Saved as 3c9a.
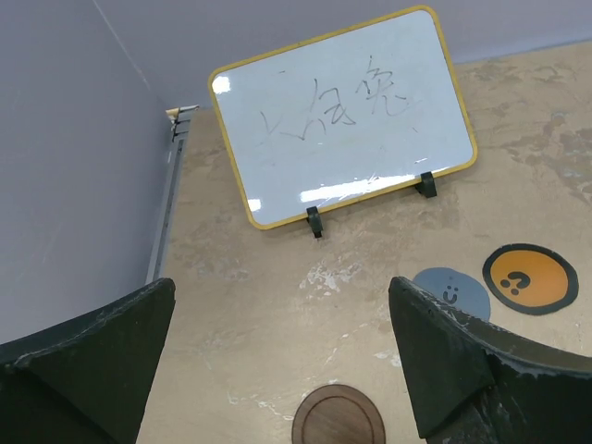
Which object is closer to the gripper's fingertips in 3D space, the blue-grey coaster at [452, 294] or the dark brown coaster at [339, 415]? the dark brown coaster
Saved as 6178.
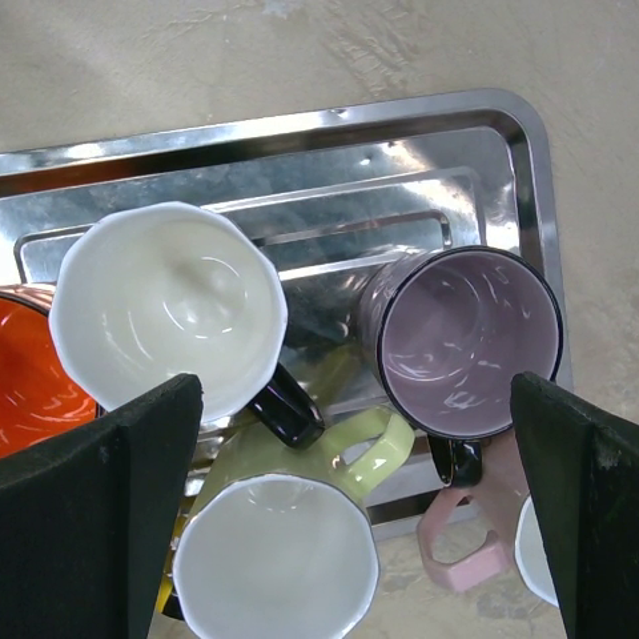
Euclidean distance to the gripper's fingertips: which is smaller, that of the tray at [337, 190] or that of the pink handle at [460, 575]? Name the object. the pink handle
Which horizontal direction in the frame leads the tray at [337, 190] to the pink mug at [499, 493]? right
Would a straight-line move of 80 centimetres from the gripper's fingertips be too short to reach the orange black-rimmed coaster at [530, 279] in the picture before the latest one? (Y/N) N
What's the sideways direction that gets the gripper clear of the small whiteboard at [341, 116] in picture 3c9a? left
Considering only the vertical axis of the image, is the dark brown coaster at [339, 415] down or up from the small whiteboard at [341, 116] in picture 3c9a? down
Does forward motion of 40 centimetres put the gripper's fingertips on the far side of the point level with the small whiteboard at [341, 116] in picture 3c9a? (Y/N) Y
